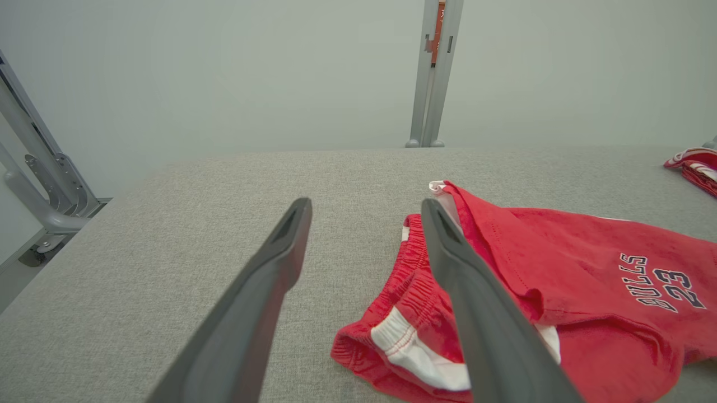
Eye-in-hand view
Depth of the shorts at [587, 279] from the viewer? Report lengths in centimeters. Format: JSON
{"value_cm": 20.2}
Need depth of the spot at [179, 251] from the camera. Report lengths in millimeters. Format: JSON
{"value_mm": 273}
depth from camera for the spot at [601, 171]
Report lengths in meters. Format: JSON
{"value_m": 0.397}
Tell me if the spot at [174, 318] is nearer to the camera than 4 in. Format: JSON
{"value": false}
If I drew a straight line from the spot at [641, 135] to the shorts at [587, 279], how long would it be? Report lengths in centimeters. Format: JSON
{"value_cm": 93.2}
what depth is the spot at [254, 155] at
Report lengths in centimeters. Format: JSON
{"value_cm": 45.0}
